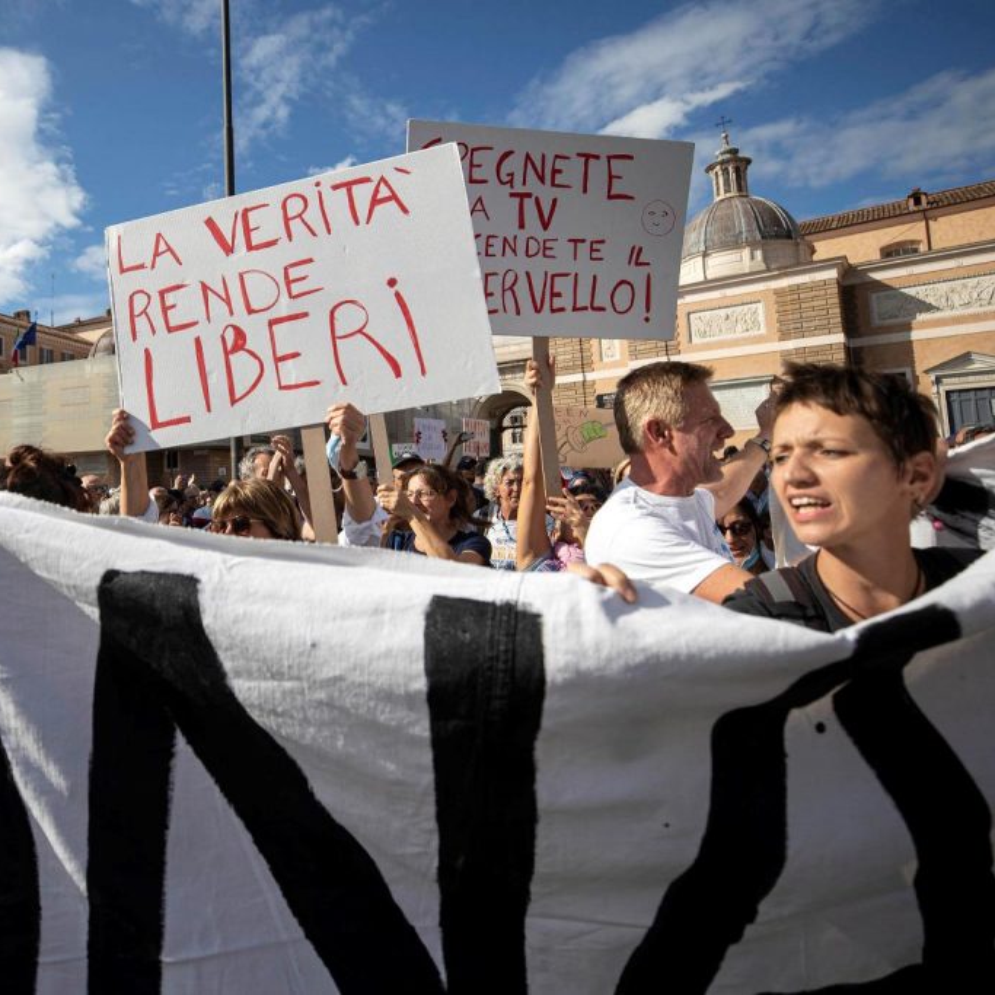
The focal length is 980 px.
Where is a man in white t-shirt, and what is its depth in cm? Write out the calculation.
Position in the image: (676, 482)
Opposite edges: (670, 586), (685, 363)
Size in the image = sqrt((685 - 670)^2 + (586 - 363)^2) = 224 px
Physical size ≈ 51.6 cm
Depth = focal length * physical size / size in the image = 980 * 51.6 / 224 = 225.8 cm
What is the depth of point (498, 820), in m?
1.522
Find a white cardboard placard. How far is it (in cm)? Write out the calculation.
Position in the image: (299, 302)
Opposite edges: (117, 347), (475, 262)
Size in the image = sqrt((475 - 117)^2 + (347 - 262)^2) = 368 px
Physical size ≈ 99.6 cm
Depth = focal length * physical size / size in the image = 980 * 99.6 / 368 = 265.2 cm
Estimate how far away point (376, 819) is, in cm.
158.1
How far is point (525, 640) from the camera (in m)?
1.496
